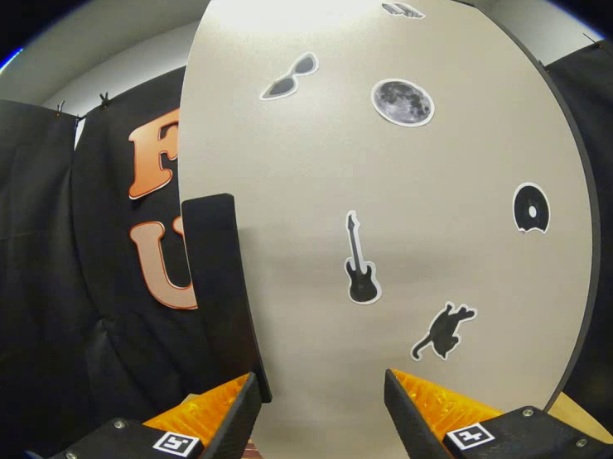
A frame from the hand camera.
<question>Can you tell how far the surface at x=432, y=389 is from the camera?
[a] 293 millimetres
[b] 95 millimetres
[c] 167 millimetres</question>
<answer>[b]</answer>
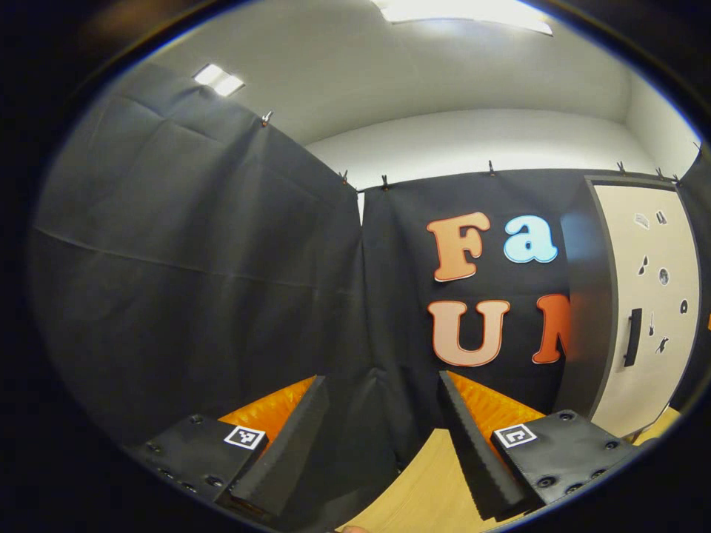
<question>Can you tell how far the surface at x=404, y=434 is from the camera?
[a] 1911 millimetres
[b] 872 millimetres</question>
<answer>[b]</answer>
